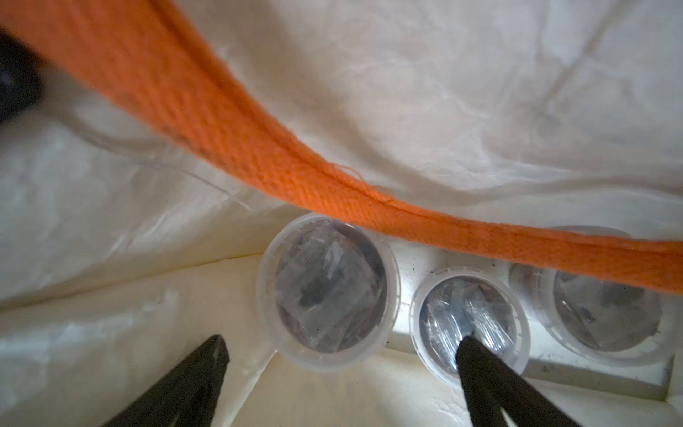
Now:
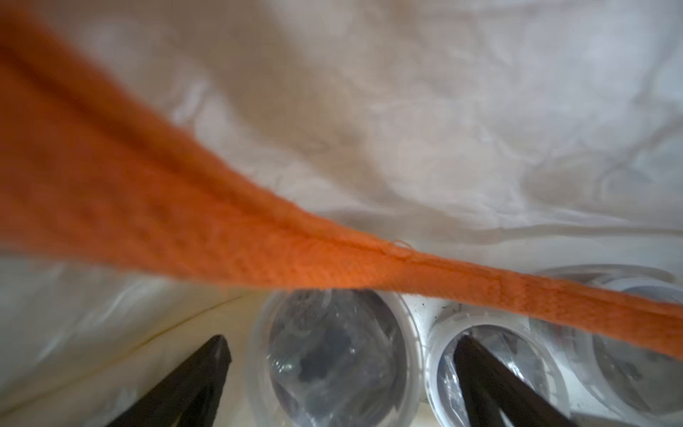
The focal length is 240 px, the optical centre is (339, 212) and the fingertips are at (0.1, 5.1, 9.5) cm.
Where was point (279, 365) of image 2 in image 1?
[283, 294]
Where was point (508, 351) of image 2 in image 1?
[482, 300]
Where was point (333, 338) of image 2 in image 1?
[328, 272]
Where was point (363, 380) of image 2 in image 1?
[351, 303]
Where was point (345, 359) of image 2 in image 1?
[337, 288]
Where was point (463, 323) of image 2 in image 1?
[444, 276]
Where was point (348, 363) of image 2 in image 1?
[340, 291]
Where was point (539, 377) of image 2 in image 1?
[508, 320]
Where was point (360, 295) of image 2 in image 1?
[351, 237]
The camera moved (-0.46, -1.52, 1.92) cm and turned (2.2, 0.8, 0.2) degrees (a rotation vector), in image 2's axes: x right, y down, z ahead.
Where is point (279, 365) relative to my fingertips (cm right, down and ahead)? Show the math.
Match in image 1: (283, 294)
Lens distortion: small
Without the rotation = (283, 294) rotated by (-2.2, -0.8, -0.2) degrees = (279, 305)
Parallax in y = 305 − 365 = -60 px
Pixels from centre = 305 − 212 = 93 px
Depth = (focal length × move down − pixels from centre × move ahead) / parallax = (240 × (-1.52) − 93 × 1.92) / (-60) = (-364.8 − 178.56) / (-60) = -543.36 / (-60) = 9.1 cm
Right of the camera ≈ -2.3 cm
Down from the camera ≈ 5.4 cm
Offset = (right, down, depth) − fingertips = (-2.3, 5.4, 9.1) − (0.1, 5.1, 9.5) = (-2.4, 0.3, -0.4) cm
Between the fingers? maybe
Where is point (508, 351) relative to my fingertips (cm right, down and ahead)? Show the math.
Match in image 1: (482, 300)
Lens distortion: small
Without the rotation = (482, 300) rotated by (-2.2, -0.8, -0.2) degrees = (480, 309)
Parallax in y = 309 − 351 = -42 px
Pixels from centre = 309 − 212 = 97 px
Depth = (focal length × move down − pixels from centre × move ahead) / parallax = (240 × (-1.52) − 97 × 1.92) / (-42) = (-364.8 − 186.24) / (-42) = -551.04 / (-42) = 13.1 cm
Right of the camera ≈ 9.2 cm
Down from the camera ≈ 7.1 cm
Offset = (right, down, depth) − fingertips = (9.2, 7.1, 13.1) − (0.1, 5.1, 9.5) = (9.1, 2.0, 3.6) cm
Between the fingers? no
